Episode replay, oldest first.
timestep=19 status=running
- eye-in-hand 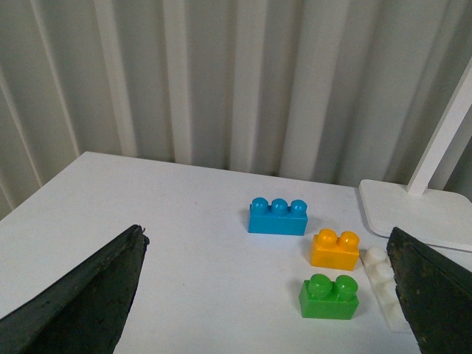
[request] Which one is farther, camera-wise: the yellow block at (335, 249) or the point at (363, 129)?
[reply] point at (363, 129)
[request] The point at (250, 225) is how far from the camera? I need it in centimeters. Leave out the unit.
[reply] 50.1
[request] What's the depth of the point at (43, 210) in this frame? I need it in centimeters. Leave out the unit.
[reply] 53.5
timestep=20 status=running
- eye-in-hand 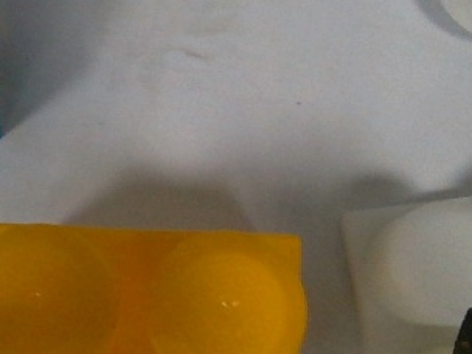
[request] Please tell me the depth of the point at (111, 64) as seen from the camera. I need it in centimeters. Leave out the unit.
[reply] 17.5
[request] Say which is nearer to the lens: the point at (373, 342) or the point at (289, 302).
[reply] point at (289, 302)
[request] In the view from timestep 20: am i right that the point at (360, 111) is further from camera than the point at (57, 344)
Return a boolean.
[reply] True
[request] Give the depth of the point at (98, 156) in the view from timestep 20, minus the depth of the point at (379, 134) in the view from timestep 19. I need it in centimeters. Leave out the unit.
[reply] -46.1
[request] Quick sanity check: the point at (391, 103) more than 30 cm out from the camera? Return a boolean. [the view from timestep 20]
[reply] False
